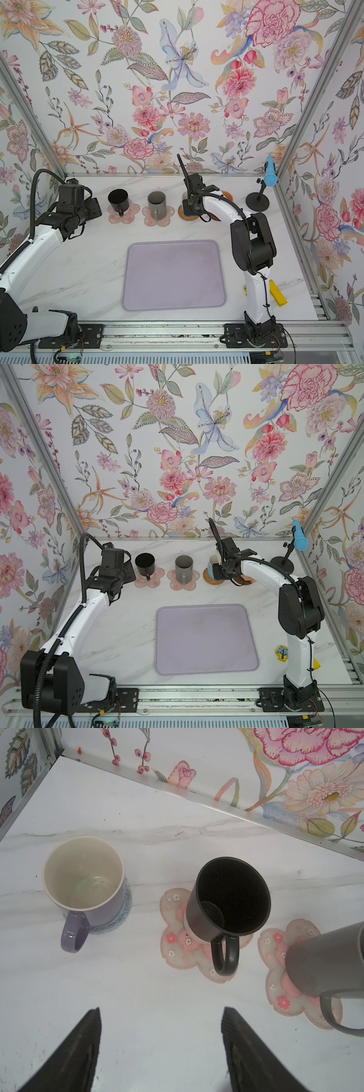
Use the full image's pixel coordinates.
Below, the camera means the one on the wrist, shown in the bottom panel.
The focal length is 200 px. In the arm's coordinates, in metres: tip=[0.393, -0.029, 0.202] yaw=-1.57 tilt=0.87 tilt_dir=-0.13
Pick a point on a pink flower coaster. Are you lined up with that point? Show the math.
Pink flower coaster: pixel (174, 933)
Spot straight below the gripper: (141, 1005)
Offset right in the image ≈ 0.047 m
Offset up in the image ≈ 0.093 m
Image right, in the arm's axes = (cos(yaw), sin(yaw)) = (cos(-1.57), sin(-1.57)) = (0.001, -1.000)
Image up, in the arm's axes = (-sin(yaw), cos(yaw)) = (1.000, 0.001)
Move = offset right × image right + offset up × image up = 0.047 × (0.001, -1.000) + 0.093 × (1.000, 0.001) = (0.093, -0.047) m
Target = tip + move = (0.393, -0.029) + (0.093, -0.047) = (0.486, -0.076) m
Length of the move = √(0.093² + (-0.047)²) = 0.104 m
Lined up (within 0.02 m)? 0.104 ≥ 0.02, so no
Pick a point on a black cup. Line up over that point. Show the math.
Black cup: pixel (230, 898)
Spot straight below the gripper: (141, 1005)
Offset right in the image ≈ 0.117 m
Offset up in the image ≈ 0.129 m
Image right, in the arm's axes = (cos(yaw), sin(yaw)) = (cos(-1.57), sin(-1.57)) = (0.001, -1.000)
Image up, in the arm's axes = (-sin(yaw), cos(yaw)) = (1.000, 0.001)
Move = offset right × image right + offset up × image up = 0.117 × (0.001, -1.000) + 0.129 × (1.000, 0.001) = (0.129, -0.117) m
Target = tip + move = (0.393, -0.029) + (0.129, -0.117) = (0.522, -0.146) m
Length of the move = √(0.129² + (-0.117)²) = 0.174 m
Lined up to begin with (within 0.02 m)? 0.174 ≥ 0.02, so no
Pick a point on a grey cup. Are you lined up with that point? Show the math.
Grey cup: pixel (357, 961)
Spot straight below the gripper: (141, 1005)
Offset right in the image ≈ 0.216 m
Offset up in the image ≈ 0.041 m
Image right, in the arm's axes = (cos(yaw), sin(yaw)) = (cos(-1.57), sin(-1.57)) = (0.001, -1.000)
Image up, in the arm's axes = (-sin(yaw), cos(yaw)) = (1.000, 0.001)
Move = offset right × image right + offset up × image up = 0.216 × (0.001, -1.000) + 0.041 × (1.000, 0.001) = (0.041, -0.216) m
Target = tip + move = (0.393, -0.029) + (0.041, -0.216) = (0.434, -0.245) m
Length of the move = √(0.041² + (-0.216)²) = 0.220 m
Lined up (within 0.02 m)? 0.220 ≥ 0.02, so no
